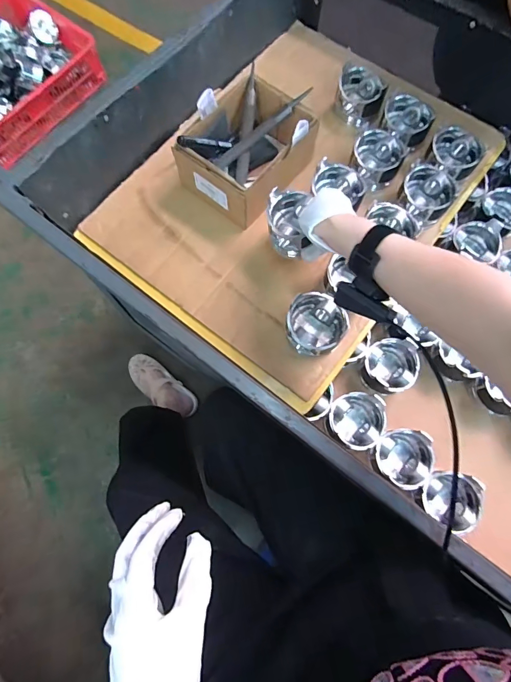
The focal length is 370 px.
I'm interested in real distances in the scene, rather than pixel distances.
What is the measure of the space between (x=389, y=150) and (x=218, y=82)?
33.8 cm

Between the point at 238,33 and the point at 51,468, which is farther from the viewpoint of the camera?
the point at 51,468

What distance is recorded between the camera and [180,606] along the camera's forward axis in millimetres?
278

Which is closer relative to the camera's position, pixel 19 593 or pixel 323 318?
pixel 323 318

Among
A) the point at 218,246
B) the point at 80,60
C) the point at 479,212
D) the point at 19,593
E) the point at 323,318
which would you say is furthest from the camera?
the point at 80,60

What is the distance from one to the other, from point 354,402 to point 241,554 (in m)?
0.29

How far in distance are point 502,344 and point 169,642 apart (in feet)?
1.09

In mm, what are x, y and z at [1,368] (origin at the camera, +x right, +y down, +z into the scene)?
(-753, 81, 1104)

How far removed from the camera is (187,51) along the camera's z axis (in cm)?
60.2

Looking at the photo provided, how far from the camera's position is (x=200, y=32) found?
1.980 feet

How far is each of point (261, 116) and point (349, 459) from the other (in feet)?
1.93

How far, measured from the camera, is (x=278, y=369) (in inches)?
22.90

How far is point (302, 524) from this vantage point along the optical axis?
0.49m

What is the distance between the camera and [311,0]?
0.76 meters

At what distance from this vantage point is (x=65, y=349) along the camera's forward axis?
1.21m

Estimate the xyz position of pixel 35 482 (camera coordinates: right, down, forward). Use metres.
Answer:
(-0.620, 0.398, 1.048)

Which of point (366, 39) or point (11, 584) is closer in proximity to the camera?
point (366, 39)

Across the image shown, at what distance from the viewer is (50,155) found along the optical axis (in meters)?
0.53

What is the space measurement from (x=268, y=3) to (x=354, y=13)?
173 millimetres

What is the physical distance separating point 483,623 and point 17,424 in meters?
1.17

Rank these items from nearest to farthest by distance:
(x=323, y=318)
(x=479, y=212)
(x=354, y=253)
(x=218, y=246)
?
(x=354, y=253), (x=323, y=318), (x=218, y=246), (x=479, y=212)

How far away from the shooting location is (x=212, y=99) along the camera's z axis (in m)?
0.58

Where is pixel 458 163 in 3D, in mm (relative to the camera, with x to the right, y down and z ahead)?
(358, -312, 655)
